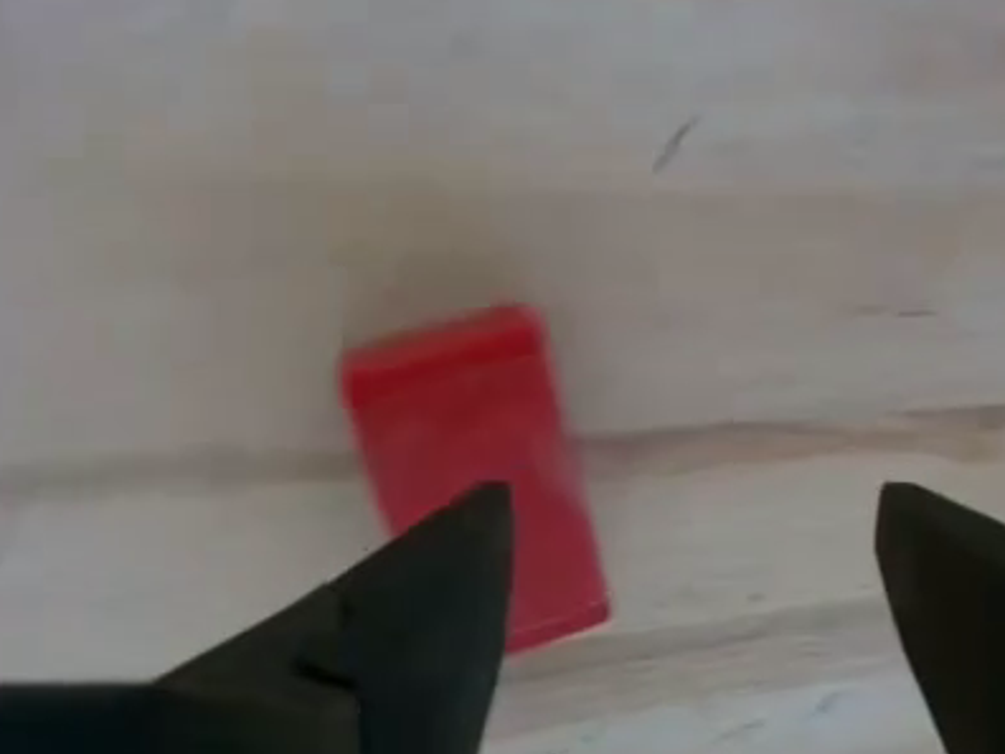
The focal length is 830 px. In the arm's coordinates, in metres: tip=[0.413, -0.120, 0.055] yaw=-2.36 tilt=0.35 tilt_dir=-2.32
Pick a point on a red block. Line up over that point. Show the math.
Red block: pixel (445, 387)
Where the gripper would land: (573, 377)
Error right in the image ≈ -0.025 m
Error up in the image ≈ 0.006 m
Image right, in the arm's axes = (cos(yaw), sin(yaw)) = (cos(-2.36), sin(-2.36)) = (-0.710, -0.704)
Image up, in the arm's axes = (-sin(yaw), cos(yaw)) = (0.704, -0.710)
Move = error right × image right + error up × image up = -0.025 × (-0.710, -0.704) + 0.006 × (0.704, -0.710) = (0.022, 0.013) m
Goal = tip + move = (0.413, -0.120) + (0.022, 0.013) = (0.435, -0.107) m
Distance to move = √(0.022² + 0.013²) = 0.026 m
Lined up before the move (within 0.02 m)? 0.026 ≥ 0.02, so no
